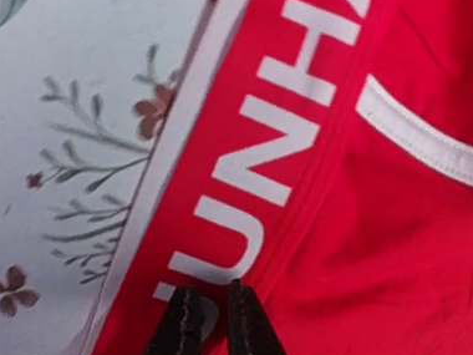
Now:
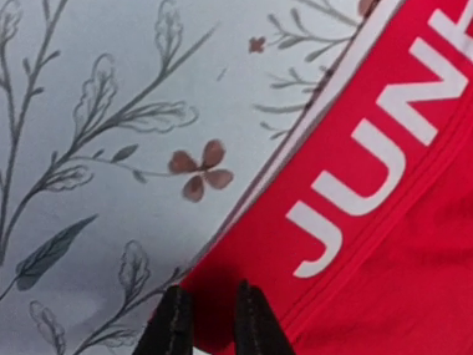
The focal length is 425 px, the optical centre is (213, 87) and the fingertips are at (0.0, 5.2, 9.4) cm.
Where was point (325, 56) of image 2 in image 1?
[107, 185]
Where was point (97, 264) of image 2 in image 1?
out of view
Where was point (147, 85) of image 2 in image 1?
out of view
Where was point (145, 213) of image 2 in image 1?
out of view
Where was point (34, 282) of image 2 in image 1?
out of view
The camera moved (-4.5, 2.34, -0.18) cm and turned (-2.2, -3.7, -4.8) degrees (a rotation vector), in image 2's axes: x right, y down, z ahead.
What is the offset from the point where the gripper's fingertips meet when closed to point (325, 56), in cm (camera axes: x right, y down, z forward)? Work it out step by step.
Match in image 1: (107, 185)
Lens distortion: small
Without the rotation = (107, 185) rotated by (2.2, 3.7, 4.8) degrees = (129, 159)
Disparity in x = 129 − 325 = -196 px
Pixels from centre = 129 − 213 = -84 px
Depth = (focal length × move right − pixels from centre × move ahead) / disparity = (425 × (-4.5) − (-84) × (-0.18)) / (-196) = (-1912.5 − 15.12) / (-196) = -1927.62 / (-196) = 9.8 cm
Right of the camera = (x − centre x) × depth / focal length = (325 − 213) × 9.8 / 425 = 2.6 cm
Down from the camera = (y − centre y) × depth / focal length = (56 − 87) × 9.8 / 425 = -0.7 cm
Offset = (right, down, depth) − fingertips = (2.6, -0.7, 9.8) − (0.0, 5.2, 9.4) = (2.6, -5.9, 0.4) cm
Between the fingers? no
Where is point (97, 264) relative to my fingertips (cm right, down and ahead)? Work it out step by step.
Match in image 1: out of view, so can't triangulate
Depth by eye ≈ 9.3 cm
Right of the camera ≈ -2.8 cm
Down from the camera ≈ 4.2 cm
Offset = (right, down, depth) − fingertips = (-2.8, 4.2, 9.3) − (0.0, 5.2, 9.4) = (-2.8, -1.0, -0.1) cm
Between the fingers? maybe
